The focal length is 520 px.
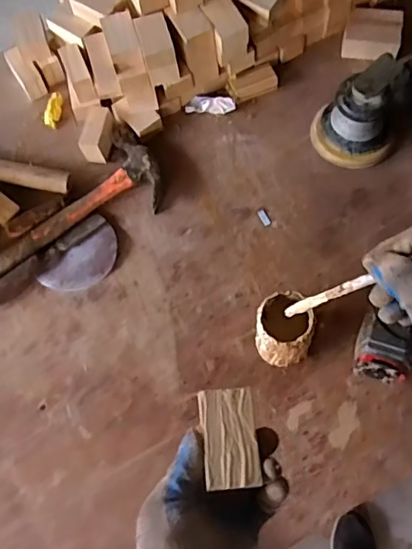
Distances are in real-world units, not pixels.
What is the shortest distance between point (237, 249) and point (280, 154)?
15.8 cm

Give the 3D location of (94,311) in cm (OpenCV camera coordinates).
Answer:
(-14.4, 4.9, 68.1)

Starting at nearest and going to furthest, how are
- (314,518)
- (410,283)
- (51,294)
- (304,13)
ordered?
(410,283)
(314,518)
(51,294)
(304,13)

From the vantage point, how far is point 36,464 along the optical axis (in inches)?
24.20

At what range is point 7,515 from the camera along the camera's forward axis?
592mm

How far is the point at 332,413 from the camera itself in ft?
2.014

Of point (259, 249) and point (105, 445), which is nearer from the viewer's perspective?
point (105, 445)

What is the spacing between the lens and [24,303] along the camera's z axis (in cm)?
68.7

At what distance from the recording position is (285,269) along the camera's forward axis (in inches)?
26.93

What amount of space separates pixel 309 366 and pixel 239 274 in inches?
5.92

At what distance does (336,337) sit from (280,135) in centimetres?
30.7

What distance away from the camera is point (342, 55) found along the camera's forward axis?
80.6 centimetres

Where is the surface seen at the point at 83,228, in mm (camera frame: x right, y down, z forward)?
(-163, -60, 716)

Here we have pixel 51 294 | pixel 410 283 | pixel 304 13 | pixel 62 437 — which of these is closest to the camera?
pixel 410 283

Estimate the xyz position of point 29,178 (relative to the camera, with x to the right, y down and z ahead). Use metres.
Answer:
(-0.235, -0.127, 0.724)

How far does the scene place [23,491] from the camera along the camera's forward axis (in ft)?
1.977

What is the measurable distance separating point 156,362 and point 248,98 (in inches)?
16.16

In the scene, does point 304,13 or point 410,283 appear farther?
point 304,13

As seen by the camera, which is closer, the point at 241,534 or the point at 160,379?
the point at 241,534

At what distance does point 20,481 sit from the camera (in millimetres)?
608

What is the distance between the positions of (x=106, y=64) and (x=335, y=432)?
547 mm

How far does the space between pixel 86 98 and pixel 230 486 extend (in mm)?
575

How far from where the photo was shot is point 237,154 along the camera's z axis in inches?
29.84
